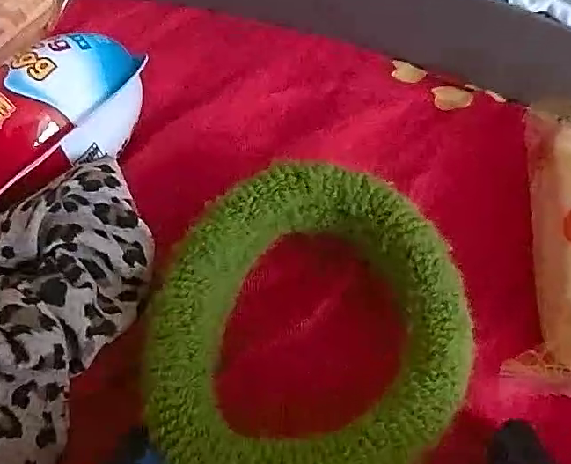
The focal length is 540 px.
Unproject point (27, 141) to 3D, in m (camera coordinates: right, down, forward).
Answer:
(-0.067, -0.024, 0.127)

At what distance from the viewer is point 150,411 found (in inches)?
3.98

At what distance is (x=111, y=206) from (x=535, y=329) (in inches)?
4.32

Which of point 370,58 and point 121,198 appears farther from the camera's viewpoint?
point 370,58

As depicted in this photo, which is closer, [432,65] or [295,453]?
[295,453]

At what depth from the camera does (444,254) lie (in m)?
0.116

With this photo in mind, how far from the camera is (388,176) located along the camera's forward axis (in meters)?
0.152

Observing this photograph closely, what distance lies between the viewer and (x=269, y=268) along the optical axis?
5.21 inches

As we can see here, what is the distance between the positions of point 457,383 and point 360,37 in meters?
0.134

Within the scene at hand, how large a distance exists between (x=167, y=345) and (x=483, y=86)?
14.4 cm

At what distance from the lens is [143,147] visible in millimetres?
157

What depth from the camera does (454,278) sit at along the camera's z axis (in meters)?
0.113

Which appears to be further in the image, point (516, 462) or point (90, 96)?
point (90, 96)

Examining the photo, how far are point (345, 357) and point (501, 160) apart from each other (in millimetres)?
84

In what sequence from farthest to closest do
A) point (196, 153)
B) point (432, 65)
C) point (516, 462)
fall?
point (432, 65) > point (196, 153) > point (516, 462)

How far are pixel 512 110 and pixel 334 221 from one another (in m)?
0.091

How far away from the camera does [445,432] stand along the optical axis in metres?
0.100

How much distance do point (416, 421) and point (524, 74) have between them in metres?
0.132

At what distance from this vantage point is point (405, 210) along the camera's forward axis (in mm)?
122

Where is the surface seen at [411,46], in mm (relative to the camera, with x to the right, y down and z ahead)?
(44, -68, 183)

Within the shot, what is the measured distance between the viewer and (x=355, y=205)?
12.5cm

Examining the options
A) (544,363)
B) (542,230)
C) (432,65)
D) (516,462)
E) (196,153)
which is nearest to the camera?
(516,462)

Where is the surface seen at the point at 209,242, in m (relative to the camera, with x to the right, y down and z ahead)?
(-0.017, 0.002, 0.122)
